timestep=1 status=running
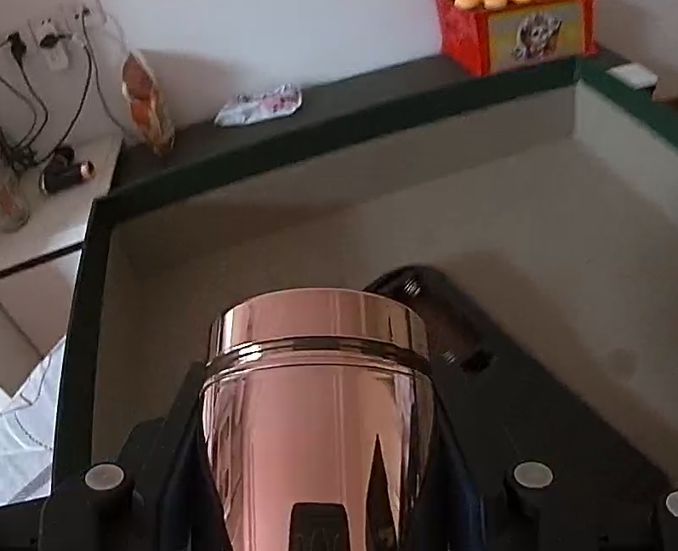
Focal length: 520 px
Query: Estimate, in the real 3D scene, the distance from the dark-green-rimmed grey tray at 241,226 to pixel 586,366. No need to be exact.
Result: About 178 millimeters.
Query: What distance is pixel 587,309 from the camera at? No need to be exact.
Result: About 201 millimeters.
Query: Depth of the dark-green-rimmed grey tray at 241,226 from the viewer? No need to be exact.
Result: About 267 millimeters.
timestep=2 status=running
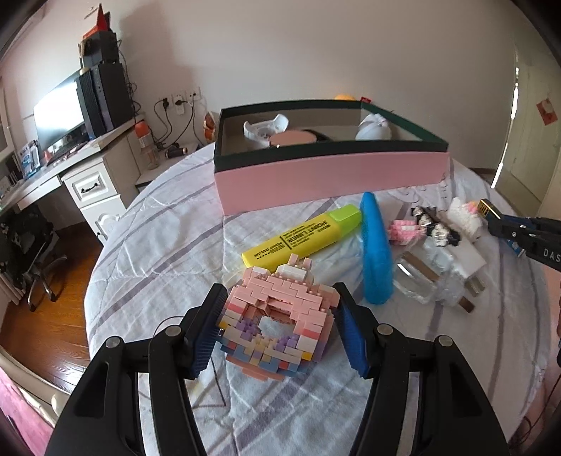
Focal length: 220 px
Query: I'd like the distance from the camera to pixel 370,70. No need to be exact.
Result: About 1051 millimeters.
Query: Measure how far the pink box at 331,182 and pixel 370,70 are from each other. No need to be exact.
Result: About 1398 millimeters.
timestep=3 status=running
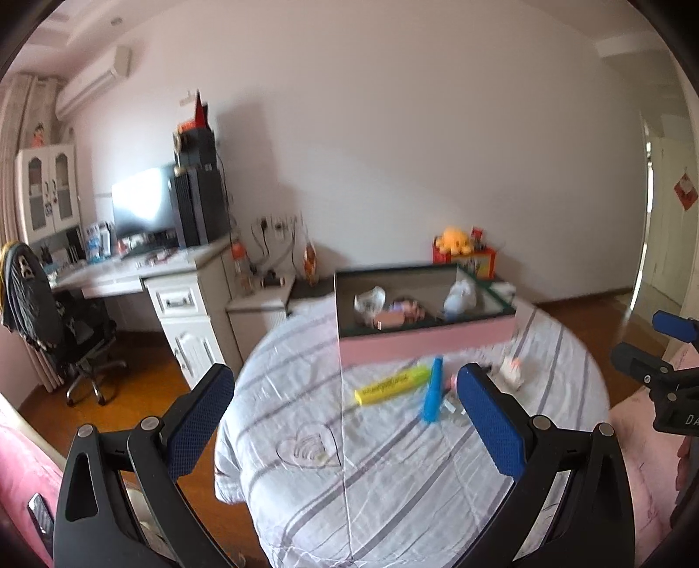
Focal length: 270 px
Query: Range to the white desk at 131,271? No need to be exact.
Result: About 937 millimeters.
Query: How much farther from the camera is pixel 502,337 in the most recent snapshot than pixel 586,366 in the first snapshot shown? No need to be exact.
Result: 184 millimeters.
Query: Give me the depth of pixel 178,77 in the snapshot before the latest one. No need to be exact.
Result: About 908 millimeters.
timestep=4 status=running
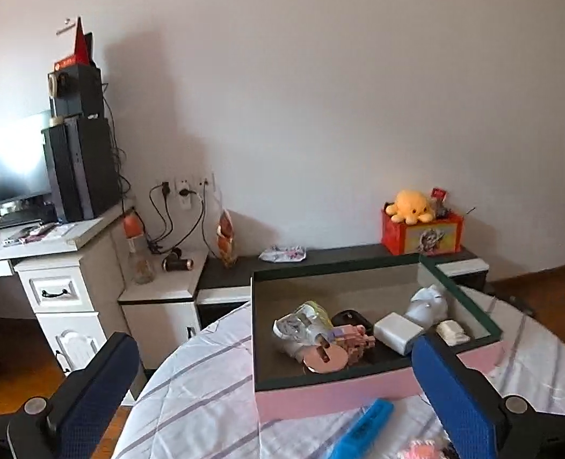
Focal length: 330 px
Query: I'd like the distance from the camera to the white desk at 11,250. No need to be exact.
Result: About 834 millimeters.
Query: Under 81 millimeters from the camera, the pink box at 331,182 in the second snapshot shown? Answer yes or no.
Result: No.
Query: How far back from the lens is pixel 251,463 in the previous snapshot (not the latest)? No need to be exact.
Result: About 224 millimeters.
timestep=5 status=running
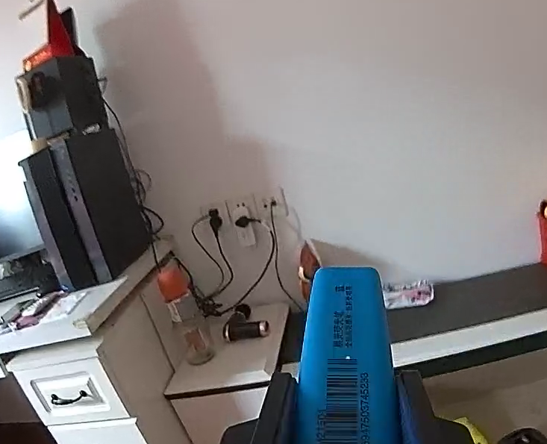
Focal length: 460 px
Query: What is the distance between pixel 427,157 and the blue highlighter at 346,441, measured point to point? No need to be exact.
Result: About 1213 millimeters.
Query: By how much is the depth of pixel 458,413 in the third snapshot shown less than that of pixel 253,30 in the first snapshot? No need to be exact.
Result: 781 millimeters.
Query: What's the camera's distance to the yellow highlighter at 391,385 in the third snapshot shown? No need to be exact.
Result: About 306 millimeters.
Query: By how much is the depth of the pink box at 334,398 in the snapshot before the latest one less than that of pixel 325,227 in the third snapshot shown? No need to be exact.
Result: 1140 millimeters.
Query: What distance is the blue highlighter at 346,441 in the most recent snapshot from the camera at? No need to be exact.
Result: About 94 millimeters.
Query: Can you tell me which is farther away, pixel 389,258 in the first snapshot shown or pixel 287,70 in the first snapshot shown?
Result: Pixel 287,70 in the first snapshot shown.
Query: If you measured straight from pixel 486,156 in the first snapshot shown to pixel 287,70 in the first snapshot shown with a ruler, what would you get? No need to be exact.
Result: About 953 millimeters.
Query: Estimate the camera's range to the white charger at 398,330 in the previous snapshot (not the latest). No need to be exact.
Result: About 353 millimeters.
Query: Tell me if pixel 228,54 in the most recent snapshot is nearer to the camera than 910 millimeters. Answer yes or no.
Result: No.
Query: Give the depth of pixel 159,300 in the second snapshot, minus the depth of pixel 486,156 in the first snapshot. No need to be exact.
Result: -150 millimeters.
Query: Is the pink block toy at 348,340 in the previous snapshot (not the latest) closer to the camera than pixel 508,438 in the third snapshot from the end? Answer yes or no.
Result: No.
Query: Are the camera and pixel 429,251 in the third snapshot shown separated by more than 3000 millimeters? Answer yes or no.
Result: No.
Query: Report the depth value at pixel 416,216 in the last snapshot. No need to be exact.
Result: About 1259 millimeters.
